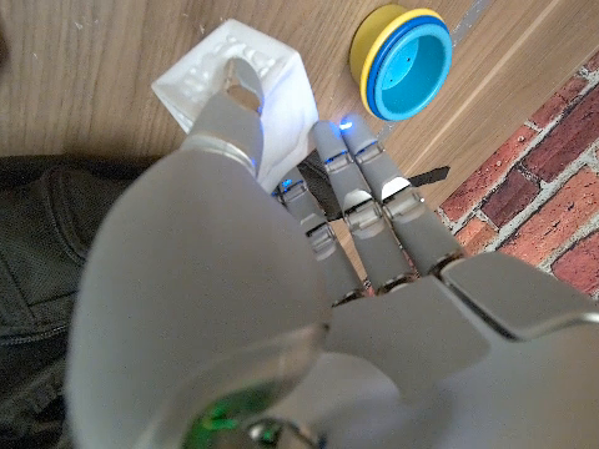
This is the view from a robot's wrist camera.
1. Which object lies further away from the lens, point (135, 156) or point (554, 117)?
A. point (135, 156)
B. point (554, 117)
B.
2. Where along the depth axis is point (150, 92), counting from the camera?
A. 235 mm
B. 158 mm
A.
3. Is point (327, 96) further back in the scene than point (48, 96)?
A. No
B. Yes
B.
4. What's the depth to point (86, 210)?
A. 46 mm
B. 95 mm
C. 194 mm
C.
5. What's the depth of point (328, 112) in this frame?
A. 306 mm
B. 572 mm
A.
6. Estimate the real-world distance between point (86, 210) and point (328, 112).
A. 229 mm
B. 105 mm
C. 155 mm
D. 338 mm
A.
